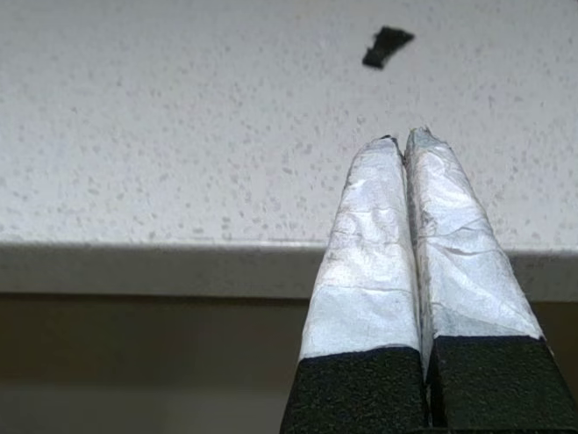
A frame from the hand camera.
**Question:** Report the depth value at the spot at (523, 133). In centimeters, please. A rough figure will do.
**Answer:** The spot at (523, 133) sits 30 cm from the camera.

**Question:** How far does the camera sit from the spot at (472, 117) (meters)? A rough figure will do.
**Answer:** The distance from the camera to the spot at (472, 117) is 0.31 m.

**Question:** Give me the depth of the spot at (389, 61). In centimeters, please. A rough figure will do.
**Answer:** The camera sees the spot at (389, 61) at a depth of 35 cm.

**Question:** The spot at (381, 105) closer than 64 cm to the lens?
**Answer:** yes

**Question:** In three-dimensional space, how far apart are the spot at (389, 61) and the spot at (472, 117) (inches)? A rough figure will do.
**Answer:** The straight-line distance between the spot at (389, 61) and the spot at (472, 117) is 3 in.

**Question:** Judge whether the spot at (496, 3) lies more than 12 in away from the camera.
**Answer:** yes

